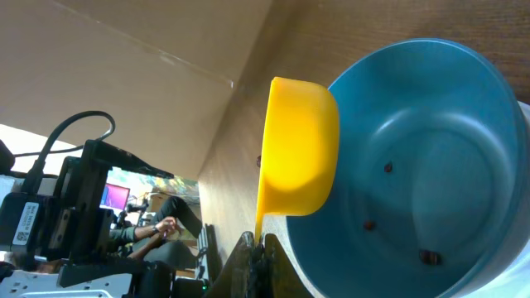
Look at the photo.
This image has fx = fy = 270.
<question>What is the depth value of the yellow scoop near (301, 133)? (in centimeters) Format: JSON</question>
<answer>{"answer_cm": 9.9}</answer>
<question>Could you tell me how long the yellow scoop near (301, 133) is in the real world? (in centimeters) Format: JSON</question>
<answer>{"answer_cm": 5.3}</answer>
